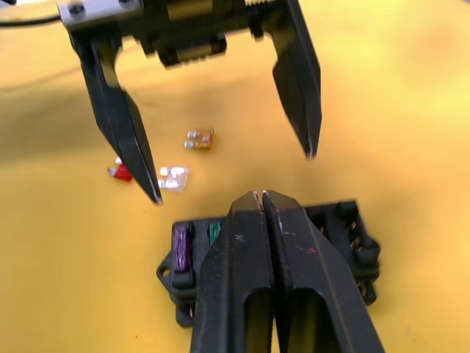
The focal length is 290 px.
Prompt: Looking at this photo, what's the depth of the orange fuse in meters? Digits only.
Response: 0.195

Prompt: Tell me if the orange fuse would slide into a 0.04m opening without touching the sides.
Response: Yes.

